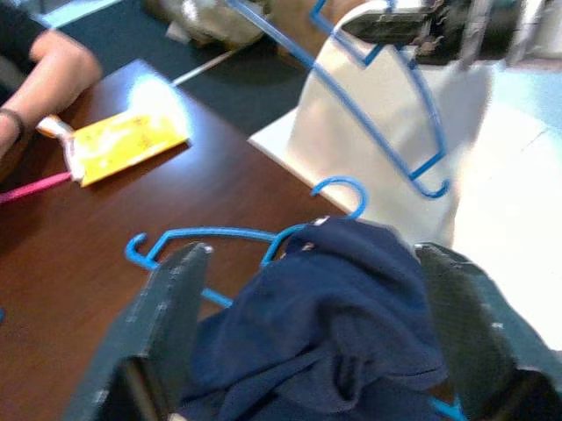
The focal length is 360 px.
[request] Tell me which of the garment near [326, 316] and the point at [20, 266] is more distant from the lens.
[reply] The point at [20, 266]
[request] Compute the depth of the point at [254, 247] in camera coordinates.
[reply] About 352 millimetres
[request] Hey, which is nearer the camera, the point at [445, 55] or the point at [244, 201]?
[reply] The point at [445, 55]
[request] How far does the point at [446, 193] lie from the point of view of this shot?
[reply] About 457 millimetres
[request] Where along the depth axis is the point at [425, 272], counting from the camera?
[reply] About 105 millimetres
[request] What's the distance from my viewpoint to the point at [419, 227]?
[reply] About 514 millimetres
